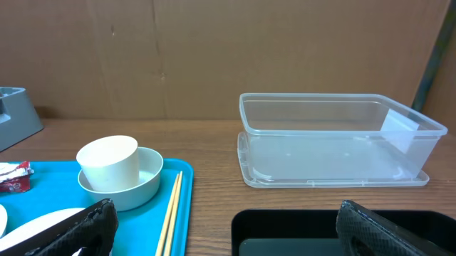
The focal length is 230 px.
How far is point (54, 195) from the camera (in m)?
0.362
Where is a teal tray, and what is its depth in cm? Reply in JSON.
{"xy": [55, 194], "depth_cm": 36.4}
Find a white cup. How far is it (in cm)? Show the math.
Position in the image: (107, 157)
Opposite edges: (105, 137), (110, 191)
Size in the image = √((110 - 105)² + (191 - 137)²) = 54 px
Actual size ≈ 8.0 cm
Distance = focal length · actual size / size in the image = 230 · 8.0 / 54 = 34.1 cm
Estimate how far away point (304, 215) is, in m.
0.276
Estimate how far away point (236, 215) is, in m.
0.273
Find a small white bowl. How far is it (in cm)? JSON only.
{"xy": [129, 198], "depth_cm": 32.0}
